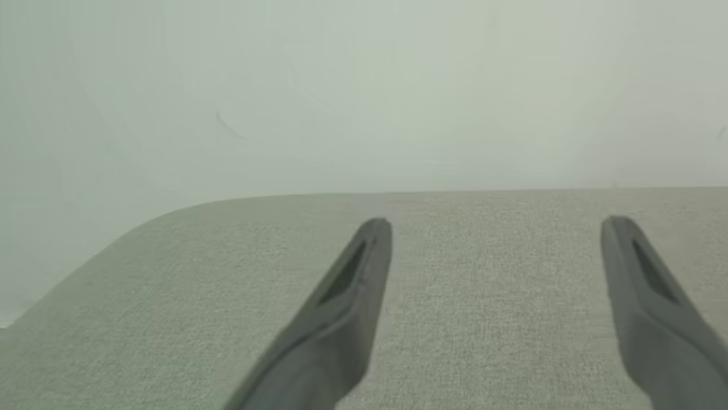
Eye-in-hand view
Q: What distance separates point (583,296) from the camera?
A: 0.29 m
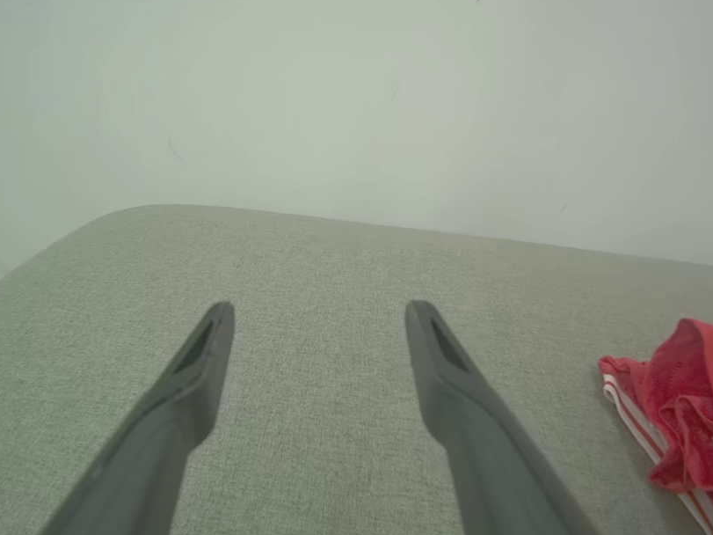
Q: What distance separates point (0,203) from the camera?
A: 0.69 m
